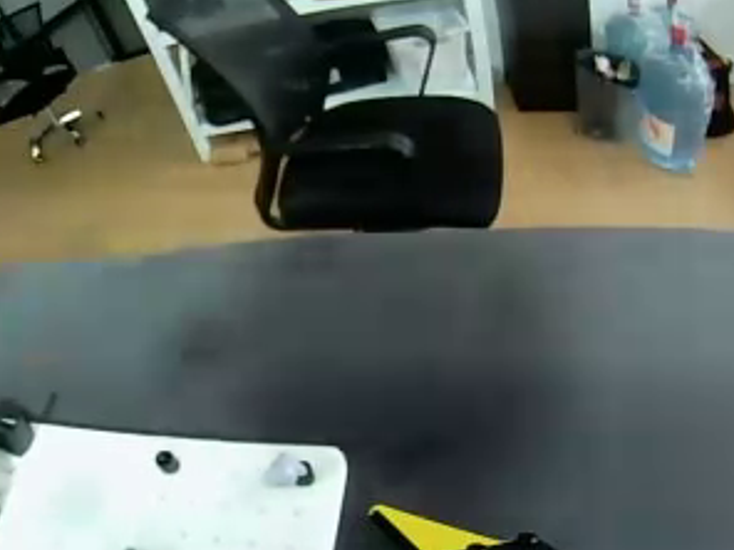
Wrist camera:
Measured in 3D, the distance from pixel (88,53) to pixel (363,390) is 4187mm.
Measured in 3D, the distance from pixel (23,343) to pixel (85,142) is 2577mm.
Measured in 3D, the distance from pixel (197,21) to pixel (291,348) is 773mm.
